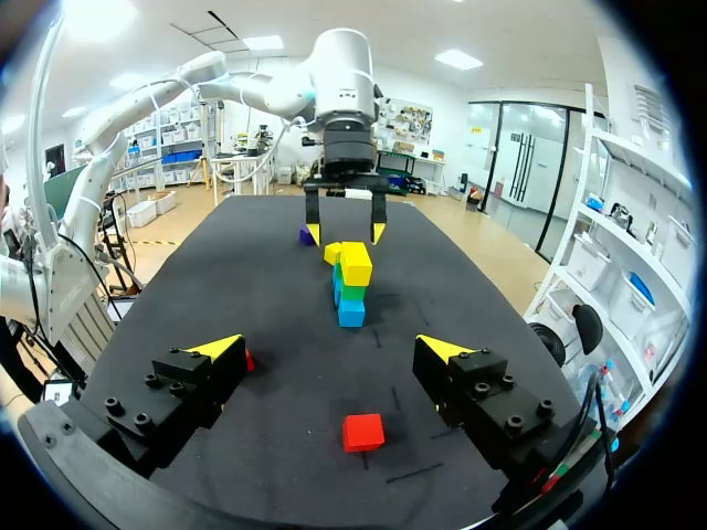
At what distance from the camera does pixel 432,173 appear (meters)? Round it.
The z-distance from the camera to pixel 432,173 is 4.31 meters.
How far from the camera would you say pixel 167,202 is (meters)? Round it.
Pixel 167,202 appears at a camera distance of 2.51 meters.
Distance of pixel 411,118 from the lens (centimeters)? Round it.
In this image, the depth of pixel 411,118 is roughly 378 centimeters.
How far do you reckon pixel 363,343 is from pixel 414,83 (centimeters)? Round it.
Pixel 363,343 and pixel 414,83 are 488 centimeters apart.
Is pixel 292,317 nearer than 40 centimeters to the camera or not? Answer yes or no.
Yes
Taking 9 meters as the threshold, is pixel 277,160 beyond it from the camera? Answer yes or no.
No
